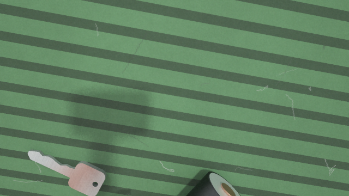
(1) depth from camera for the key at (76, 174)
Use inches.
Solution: 6.4 in
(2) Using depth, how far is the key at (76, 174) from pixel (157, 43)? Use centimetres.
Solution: 10.5 cm
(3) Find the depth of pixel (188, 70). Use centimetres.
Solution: 14.8 cm
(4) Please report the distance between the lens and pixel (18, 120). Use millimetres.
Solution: 157 mm
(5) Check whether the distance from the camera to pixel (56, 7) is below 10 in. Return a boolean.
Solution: true
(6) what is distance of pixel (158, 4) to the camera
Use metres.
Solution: 0.139 m
